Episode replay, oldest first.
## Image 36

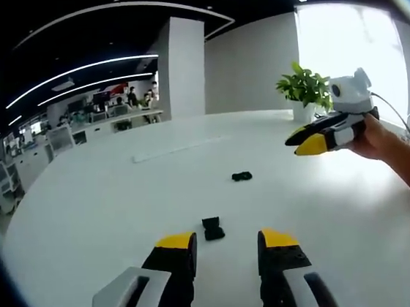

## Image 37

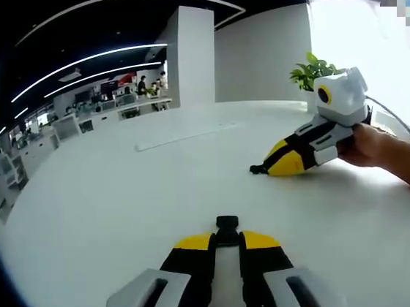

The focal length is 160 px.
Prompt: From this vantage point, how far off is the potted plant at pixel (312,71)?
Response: about 0.58m

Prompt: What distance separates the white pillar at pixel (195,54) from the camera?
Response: about 2.06m

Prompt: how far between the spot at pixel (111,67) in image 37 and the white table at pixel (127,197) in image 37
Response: about 5.79m

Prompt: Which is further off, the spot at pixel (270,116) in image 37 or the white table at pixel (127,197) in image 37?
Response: the spot at pixel (270,116) in image 37

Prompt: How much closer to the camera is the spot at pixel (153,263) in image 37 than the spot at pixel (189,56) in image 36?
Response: 2.03m

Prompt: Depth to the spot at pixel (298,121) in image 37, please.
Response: about 0.49m

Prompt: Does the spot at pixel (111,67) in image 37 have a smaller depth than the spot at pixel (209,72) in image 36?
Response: no

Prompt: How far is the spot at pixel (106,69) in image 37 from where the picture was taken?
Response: about 3.93m

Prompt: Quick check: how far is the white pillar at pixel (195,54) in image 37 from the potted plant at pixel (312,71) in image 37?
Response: about 1.99m

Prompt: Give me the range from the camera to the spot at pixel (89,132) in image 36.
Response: about 1.63m

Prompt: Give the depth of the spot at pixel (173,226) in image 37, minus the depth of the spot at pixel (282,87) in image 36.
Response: -0.64m

